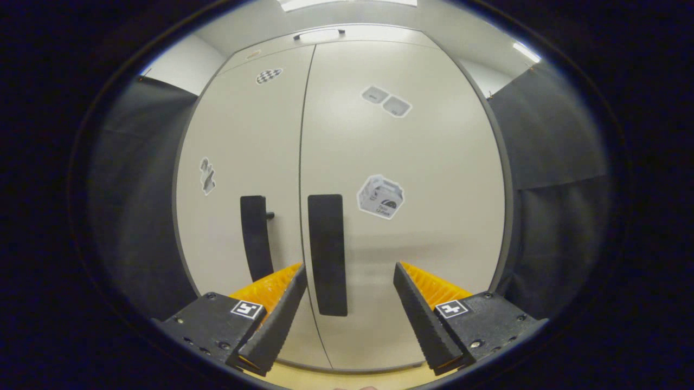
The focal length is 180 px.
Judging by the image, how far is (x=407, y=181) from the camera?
16.6 cm

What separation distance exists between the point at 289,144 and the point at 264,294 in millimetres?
167

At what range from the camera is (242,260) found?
18.3cm

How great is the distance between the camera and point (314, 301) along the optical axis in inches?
6.88

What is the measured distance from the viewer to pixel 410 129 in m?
0.166

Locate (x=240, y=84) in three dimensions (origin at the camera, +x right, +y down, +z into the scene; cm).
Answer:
(-18.1, -21.8, 18.5)

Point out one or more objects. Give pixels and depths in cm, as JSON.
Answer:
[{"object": "cabinet doors", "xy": [412, 228], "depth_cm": 16.5}]

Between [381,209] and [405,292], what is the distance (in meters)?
0.092

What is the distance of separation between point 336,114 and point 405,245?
17.5 cm

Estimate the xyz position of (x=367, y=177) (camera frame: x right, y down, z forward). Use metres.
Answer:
(0.020, -0.024, 0.169)

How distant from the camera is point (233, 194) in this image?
0.600ft

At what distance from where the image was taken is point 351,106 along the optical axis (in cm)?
17.0

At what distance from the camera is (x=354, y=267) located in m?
0.170

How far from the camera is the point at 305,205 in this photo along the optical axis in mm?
175
